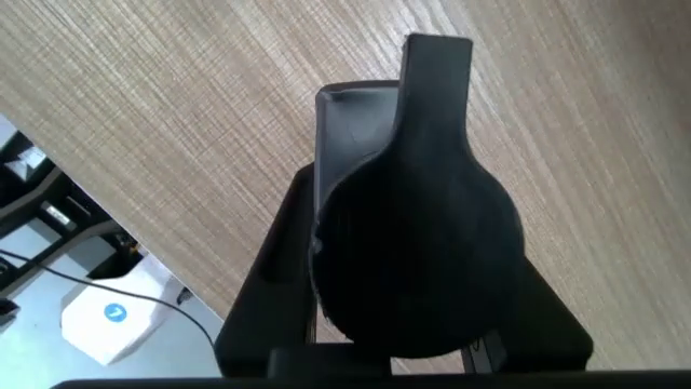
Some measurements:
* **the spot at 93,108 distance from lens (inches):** 6.9
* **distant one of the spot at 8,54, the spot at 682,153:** spot at 682,153
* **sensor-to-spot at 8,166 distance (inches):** 27.7
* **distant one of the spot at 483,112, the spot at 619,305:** spot at 619,305
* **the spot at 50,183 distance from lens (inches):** 26.8
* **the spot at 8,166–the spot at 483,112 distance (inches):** 36.1
